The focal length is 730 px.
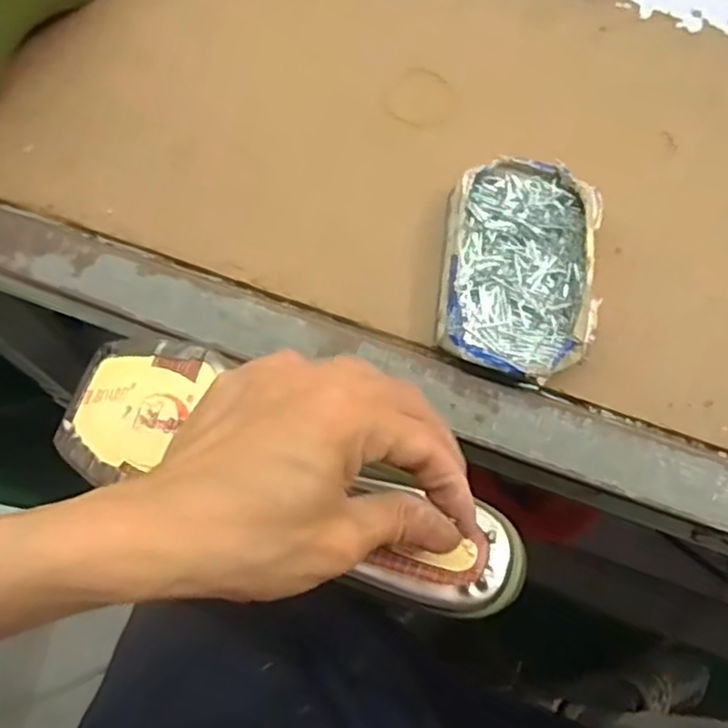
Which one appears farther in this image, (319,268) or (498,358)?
(319,268)

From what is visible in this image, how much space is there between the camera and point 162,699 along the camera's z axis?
0.507 metres

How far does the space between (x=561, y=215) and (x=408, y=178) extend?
0.313 feet

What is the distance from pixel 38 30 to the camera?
0.475 metres

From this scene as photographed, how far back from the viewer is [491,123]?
0.459 meters

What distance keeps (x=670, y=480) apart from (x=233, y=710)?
13.31 inches

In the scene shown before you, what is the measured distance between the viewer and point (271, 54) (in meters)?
0.482

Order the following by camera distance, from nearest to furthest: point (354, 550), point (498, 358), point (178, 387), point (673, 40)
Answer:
point (354, 550) → point (178, 387) → point (498, 358) → point (673, 40)

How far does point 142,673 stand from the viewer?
1.693ft

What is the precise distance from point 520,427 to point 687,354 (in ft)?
0.338

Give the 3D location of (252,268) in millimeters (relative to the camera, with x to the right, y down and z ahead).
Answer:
(-65, -56, 424)

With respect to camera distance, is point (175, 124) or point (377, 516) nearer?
point (377, 516)

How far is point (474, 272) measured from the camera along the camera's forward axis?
41.2 centimetres

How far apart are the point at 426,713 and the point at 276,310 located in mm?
319

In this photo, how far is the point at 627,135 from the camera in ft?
1.495

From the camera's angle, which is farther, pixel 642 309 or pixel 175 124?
pixel 175 124

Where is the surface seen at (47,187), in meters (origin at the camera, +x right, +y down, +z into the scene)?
(-0.195, -0.109, 0.447)

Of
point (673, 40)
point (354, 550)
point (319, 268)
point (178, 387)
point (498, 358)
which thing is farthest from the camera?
point (673, 40)

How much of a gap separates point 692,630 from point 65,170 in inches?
26.76

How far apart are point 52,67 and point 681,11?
421mm

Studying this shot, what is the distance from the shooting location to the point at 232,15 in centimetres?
49.6

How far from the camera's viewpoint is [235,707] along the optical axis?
1.677 ft

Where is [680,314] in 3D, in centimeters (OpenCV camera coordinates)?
(17.8, -2.8, 40.8)
